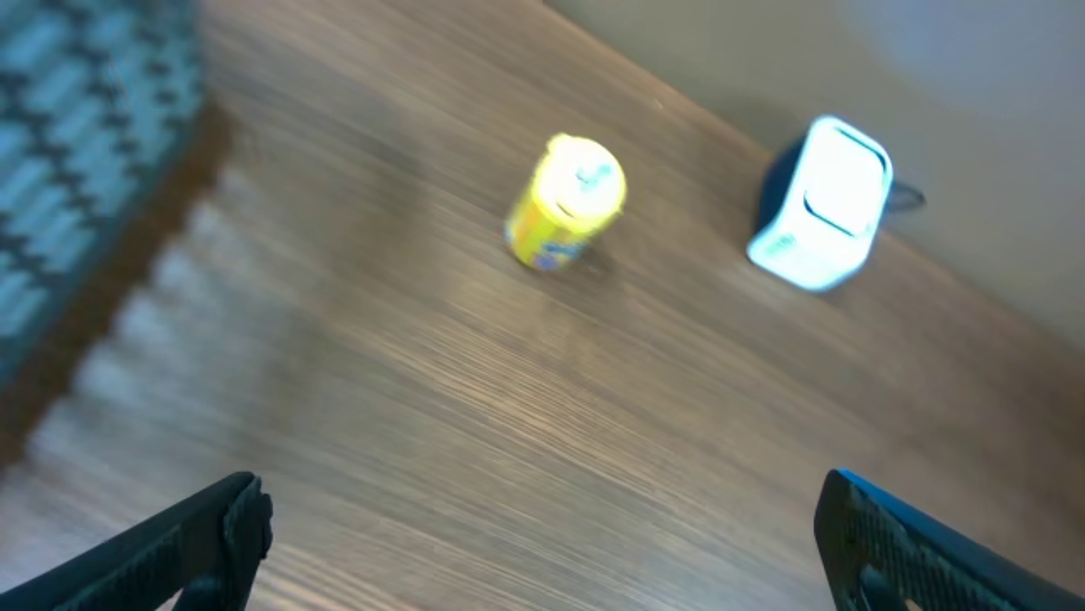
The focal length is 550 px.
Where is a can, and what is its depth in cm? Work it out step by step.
Location: (570, 202)
Edge pixels: (527, 185), (604, 227)
Apparent span = sqrt((604 - 527)^2 + (227 - 185)^2) = 88 px
Physical span ≈ 5.9 cm
Distance = focal length * physical span / apparent span = 550 * 5.9 / 88 = 36.9 cm
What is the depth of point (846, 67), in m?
0.490
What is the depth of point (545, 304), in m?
0.415
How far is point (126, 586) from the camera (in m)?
0.065
